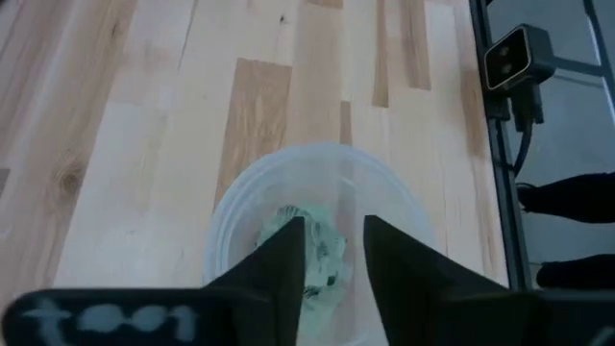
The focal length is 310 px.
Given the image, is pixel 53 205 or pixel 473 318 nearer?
pixel 473 318

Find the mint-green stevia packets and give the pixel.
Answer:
(327,251)

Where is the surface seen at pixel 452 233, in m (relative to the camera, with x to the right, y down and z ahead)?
(0.120, 0.048, 0.260)

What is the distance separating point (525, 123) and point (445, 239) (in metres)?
0.125

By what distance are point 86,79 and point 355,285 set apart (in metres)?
0.253

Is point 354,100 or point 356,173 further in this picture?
point 354,100

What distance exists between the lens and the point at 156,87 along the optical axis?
0.791 feet

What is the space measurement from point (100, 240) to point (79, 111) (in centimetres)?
9.6

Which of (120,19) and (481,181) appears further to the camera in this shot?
(481,181)

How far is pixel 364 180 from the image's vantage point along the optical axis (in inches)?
6.60

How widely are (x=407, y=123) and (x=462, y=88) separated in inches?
3.13

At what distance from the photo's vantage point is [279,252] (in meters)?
0.076

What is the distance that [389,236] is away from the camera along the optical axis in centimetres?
8.6

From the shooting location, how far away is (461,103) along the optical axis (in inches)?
11.99

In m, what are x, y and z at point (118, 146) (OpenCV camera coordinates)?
(-0.137, -0.021, 0.222)

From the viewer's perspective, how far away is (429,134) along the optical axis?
28.5cm

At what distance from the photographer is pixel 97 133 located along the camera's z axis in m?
0.222

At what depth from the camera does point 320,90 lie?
273 mm
